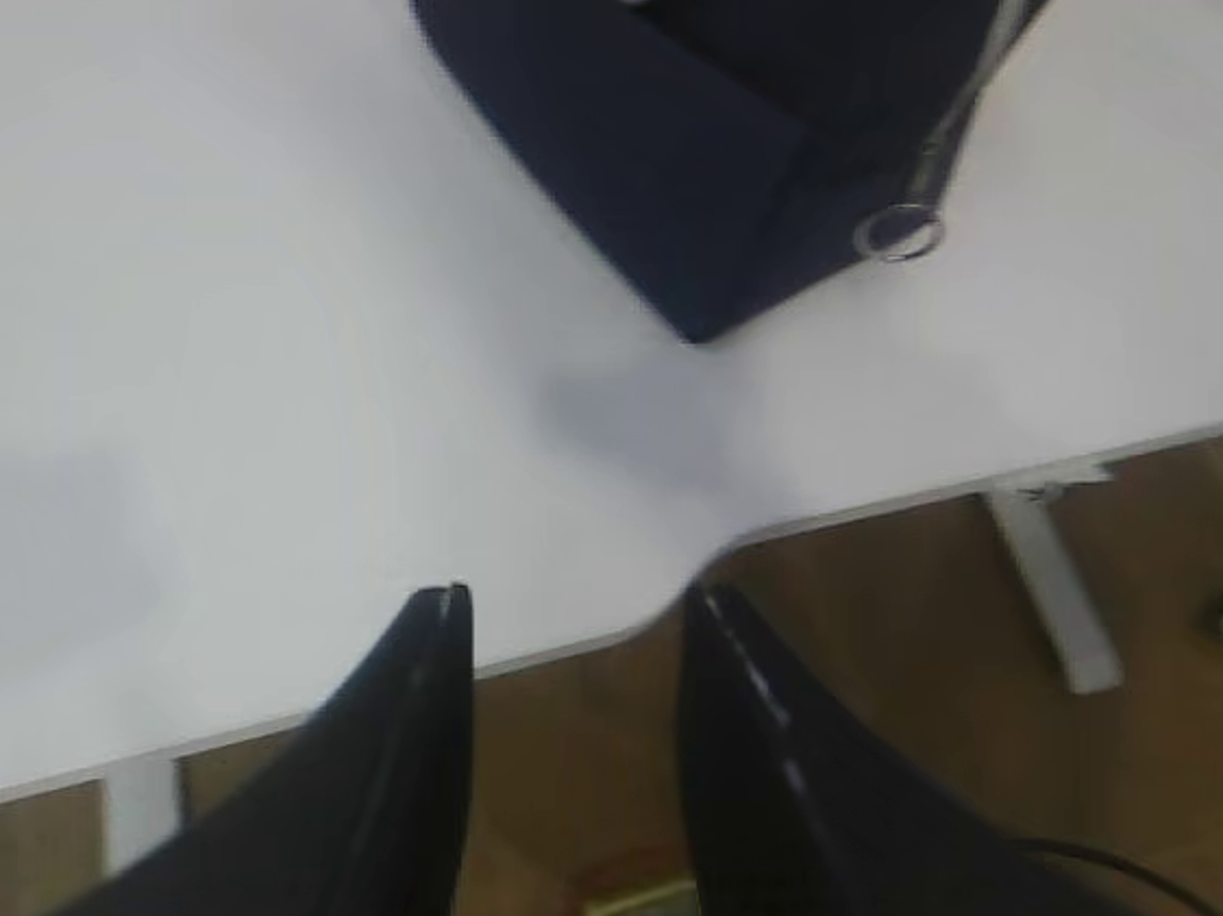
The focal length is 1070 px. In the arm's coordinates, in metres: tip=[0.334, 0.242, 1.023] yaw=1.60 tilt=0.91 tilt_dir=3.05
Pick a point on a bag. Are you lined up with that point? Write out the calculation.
Bag: at (732, 114)
Where the gripper would land if lowered straight down: (445, 893)
Offset right in the picture ≈ 0.070 m
Offset up in the picture ≈ 0.215 m
Picture right, in the arm's axes = (cos(yaw), sin(yaw)) = (cos(1.60), sin(1.60)) = (-0.029, 1.000)
Picture up, in the arm's axes = (-sin(yaw), cos(yaw)) = (-1.000, -0.029)
Move = offset right * picture right + offset up * picture up = 0.070 * (-0.029, 1.000) + 0.215 * (-1.000, -0.029) = (-0.217, 0.064) m
Target = tip + move = (0.334, 0.242) + (-0.217, 0.064) = (0.117, 0.306) m
Length of the move = sqrt((-0.217)^2 + 0.064^2) = 0.226 m
Lined up (within 0.02 m)? 0.226 >= 0.02, so no
